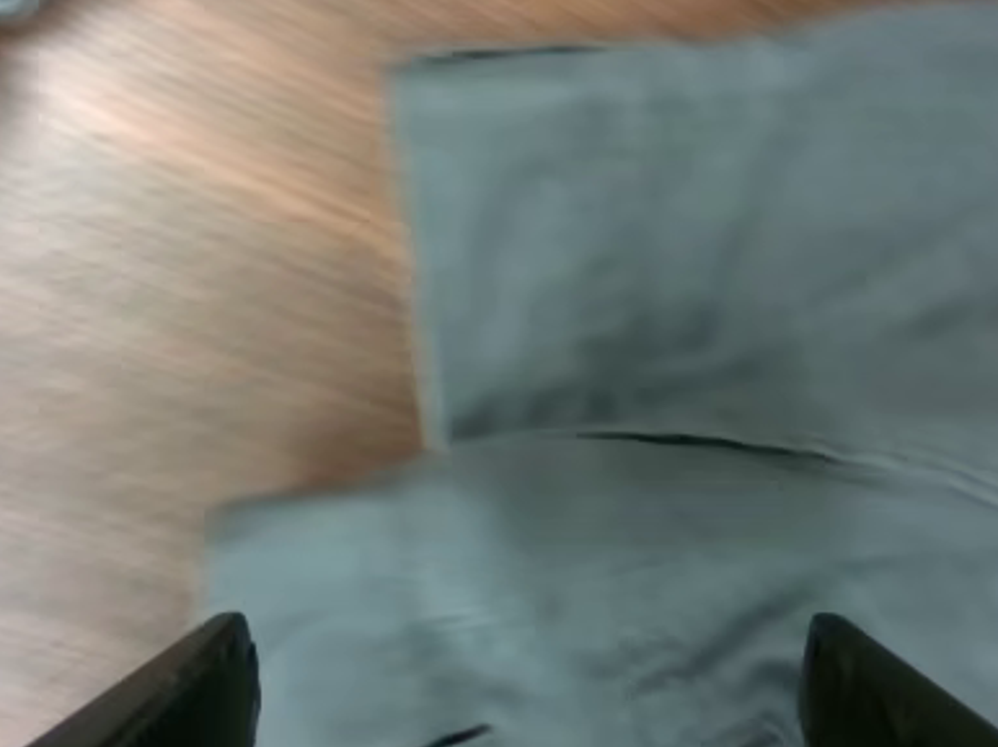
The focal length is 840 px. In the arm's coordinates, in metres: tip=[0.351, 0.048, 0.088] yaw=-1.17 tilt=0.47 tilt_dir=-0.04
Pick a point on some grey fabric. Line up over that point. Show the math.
Grey fabric: pixel (924, 254)
Going straight down, the gripper lands at: (442, 487)
Error right in the picture ~ 0.127 m
Error up in the picture ~ 0.057 m
Picture right, in the arm's axes = (cos(yaw), sin(yaw)) = (cos(-1.17), sin(-1.17)) = (0.390, -0.921)
Picture up, in the arm's axes = (-sin(yaw), cos(yaw)) = (0.921, 0.390)
Move = error right * picture right + error up * picture up = 0.127 * (0.390, -0.921) + 0.057 * (0.921, 0.390) = (0.102, -0.095) m
Target = tip + move = (0.351, 0.048) + (0.102, -0.095) = (0.453, -0.047) m
Distance to move = sqrt(0.102**2 + (-0.095)**2) = 0.139 m
Lined up already (within 0.02 m)? 0.139 >= 0.02, so no
